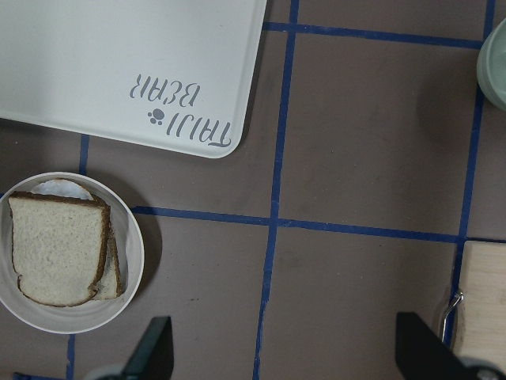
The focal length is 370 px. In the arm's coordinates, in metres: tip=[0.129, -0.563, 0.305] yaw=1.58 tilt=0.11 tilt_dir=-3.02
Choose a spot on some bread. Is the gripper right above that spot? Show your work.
Bread: at (60, 233)
Where the gripper would land: (268, 236)
Error right in the image ≈ -0.243 m
Error up in the image ≈ 0.013 m
Image right, in the arm's axes = (cos(yaw), sin(yaw)) = (cos(1.58), sin(1.58)) = (-0.009, 1.000)
Image up, in the arm's axes = (-sin(yaw), cos(yaw)) = (-1.000, -0.009)
Move = error right × image right + error up × image up = -0.243 × (-0.009, 1.000) + 0.013 × (-1.000, -0.009) = (-0.011, -0.243) m
New position = tip + move = (0.129, -0.563) + (-0.011, -0.243) = (0.118, -0.806) m
Distance to move = √((-0.011)² + (-0.243)²) = 0.243 m
Lined up (within 0.02 m)? 0.243 ≥ 0.02, so no
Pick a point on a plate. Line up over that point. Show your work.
Plate: at (81, 318)
Where the gripper would land: (268, 236)
Error right in the image ≈ -0.239 m
Error up in the image ≈ -0.100 m
Image right, in the arm's axes = (cos(yaw), sin(yaw)) = (cos(1.58), sin(1.58)) = (-0.009, 1.000)
Image up, in the arm's axes = (-sin(yaw), cos(yaw)) = (-1.000, -0.009)
Move = error right × image right + error up × image up = -0.239 × (-0.009, 1.000) + (-0.100) × (-1.000, -0.009) = (0.102, -0.238) m
New position = tip + move = (0.129, -0.563) + (0.102, -0.238) = (0.231, -0.801) m
Distance to move = √(0.102² + (-0.238)²) = 0.259 m
Lined up before moving (within 0.02 m)? 0.259 ≥ 0.02, so no
